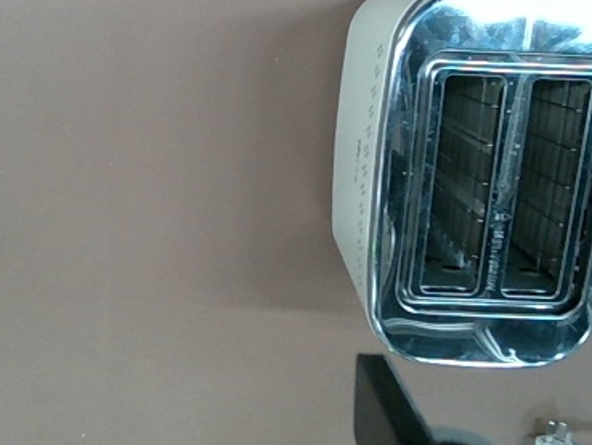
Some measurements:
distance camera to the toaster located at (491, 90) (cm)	38.5
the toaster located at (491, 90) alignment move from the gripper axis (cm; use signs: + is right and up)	[18.2, 6.5]
